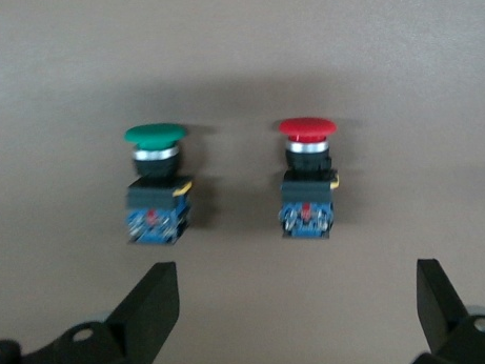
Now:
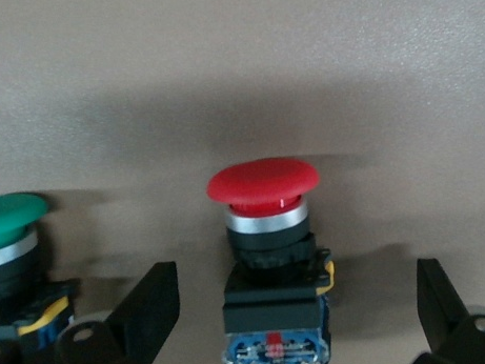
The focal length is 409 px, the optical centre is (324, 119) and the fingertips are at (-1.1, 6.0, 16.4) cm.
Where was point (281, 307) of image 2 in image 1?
[311, 191]
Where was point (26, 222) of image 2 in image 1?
[178, 138]
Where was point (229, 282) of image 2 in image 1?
[284, 177]
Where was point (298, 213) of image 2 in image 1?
[323, 145]
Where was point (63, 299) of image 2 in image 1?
[189, 183]
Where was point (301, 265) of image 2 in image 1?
[323, 172]
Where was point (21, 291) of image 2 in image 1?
[170, 175]
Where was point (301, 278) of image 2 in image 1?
[322, 178]
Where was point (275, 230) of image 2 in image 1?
[310, 152]
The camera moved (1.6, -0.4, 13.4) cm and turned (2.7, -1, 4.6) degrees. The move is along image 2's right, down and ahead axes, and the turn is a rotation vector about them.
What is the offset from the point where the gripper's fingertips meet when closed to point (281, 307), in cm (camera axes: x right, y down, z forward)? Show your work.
In image 1: (311, 191)
Lens distortion: small
With the camera's turn undone = (311, 191) rotated by (-2.7, 1, -4.6) degrees = (325, 212)
Disparity in y = 212 - 307 = -95 px
Pixels from centre = 212 - 119 = 93 px
Depth = (focal length * move down - pixels from centre * move ahead) / disparity = (409 * (-0.4) - 93 * 13.4) / (-95) = (-163.6 - 1246.2) / (-95) = -1409.8 / (-95) = 14.8 cm
Right of the camera = (x - centre x) * depth / focal length = (281 - 324) * 14.8 / 409 = -1.6 cm
Down from the camera = (y - centre y) * depth / focal length = (307 - 119) * 14.8 / 409 = 6.8 cm
From the fingertips = (right, down, depth) - fingertips = (-1.6, 6.8, 14.8) - (-1.1, 6.0, 16.4) = (-0.5, 0.8, -1.6) cm
Between the fingers? yes
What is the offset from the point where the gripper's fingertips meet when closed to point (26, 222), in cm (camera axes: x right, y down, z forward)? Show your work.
In image 1: (178, 138)
Lens distortion: small
With the camera's turn undone = (178, 138) rotated by (-2.7, 1, -4.6) degrees = (188, 169)
Disparity in x = 188 - 26 = 162 px
Pixels from centre = 188 - 324 = -136 px
Depth = (focal length * move right - pixels from centre * move ahead) / disparity = (409 * 1.6 - (-136) * 13.4) / 162 = (654.4 - (-1822.4)) / 162 = 2476.8 / 162 = 15.3 cm
Right of the camera = (x - centre x) * depth / focal length = (26 - 324) * 15.3 / 409 = -11.1 cm
Down from the camera = (y - centre y) * depth / focal length = (222 - 119) * 15.3 / 409 = 3.9 cm
From the fingertips = (right, down, depth) - fingertips = (-11.1, 3.9, 15.3) - (-1.1, 6.0, 16.4) = (-10.0, -2.1, -1.1) cm
Between the fingers? no
